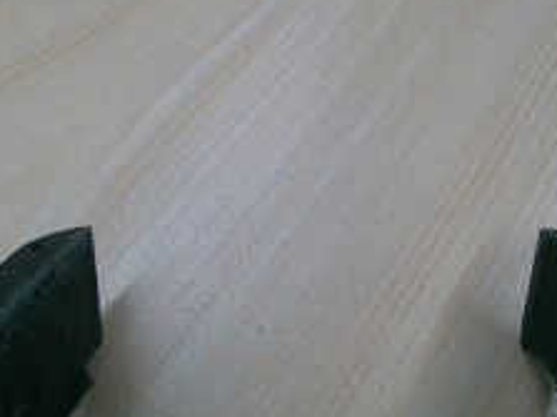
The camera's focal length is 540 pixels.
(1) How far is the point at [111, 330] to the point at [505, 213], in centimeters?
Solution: Best guess: 8.6 cm.
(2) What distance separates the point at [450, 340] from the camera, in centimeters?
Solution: 10.4 cm or so.
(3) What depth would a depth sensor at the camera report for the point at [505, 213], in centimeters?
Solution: I'd estimate 11.9 cm.
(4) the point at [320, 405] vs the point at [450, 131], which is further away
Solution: The point at [450, 131].
